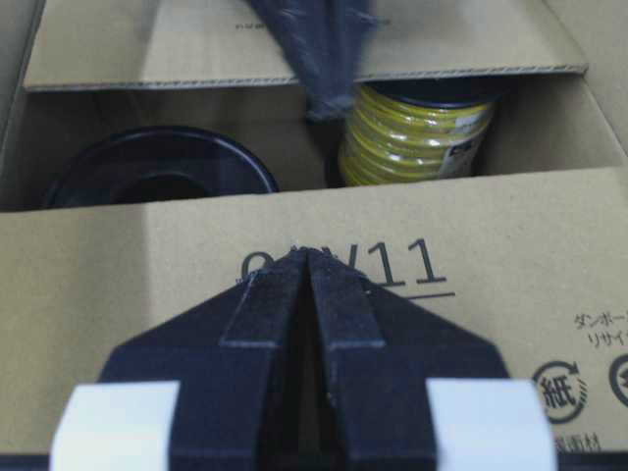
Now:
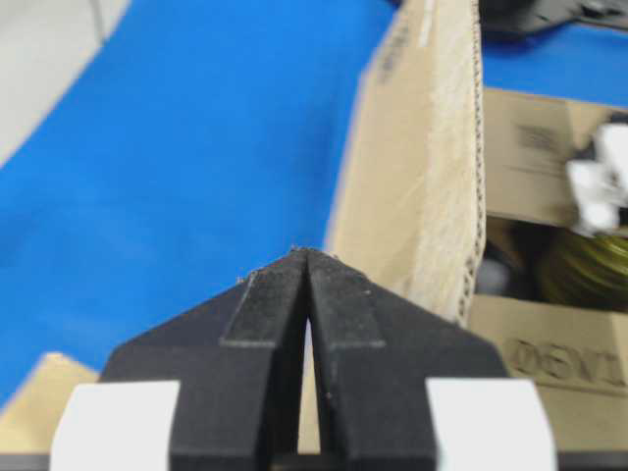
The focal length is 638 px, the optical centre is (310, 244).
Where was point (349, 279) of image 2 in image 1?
on the gripper
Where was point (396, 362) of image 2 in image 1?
on the gripper
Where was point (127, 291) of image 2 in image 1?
out of view
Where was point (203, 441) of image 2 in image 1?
on the gripper
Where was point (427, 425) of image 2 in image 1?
on the gripper
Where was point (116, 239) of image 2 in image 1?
out of view
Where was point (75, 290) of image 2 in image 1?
out of view
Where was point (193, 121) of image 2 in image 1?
out of view
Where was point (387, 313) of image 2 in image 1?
on the gripper
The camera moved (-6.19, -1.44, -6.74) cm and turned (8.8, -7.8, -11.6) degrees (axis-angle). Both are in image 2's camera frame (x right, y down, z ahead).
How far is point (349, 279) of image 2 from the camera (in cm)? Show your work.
Same point in image 1: it moves with the camera, so can't triangulate
Depth ≈ 13.4 cm
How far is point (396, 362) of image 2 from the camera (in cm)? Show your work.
Same point in image 1: it moves with the camera, so can't triangulate
Depth ≈ 9.1 cm
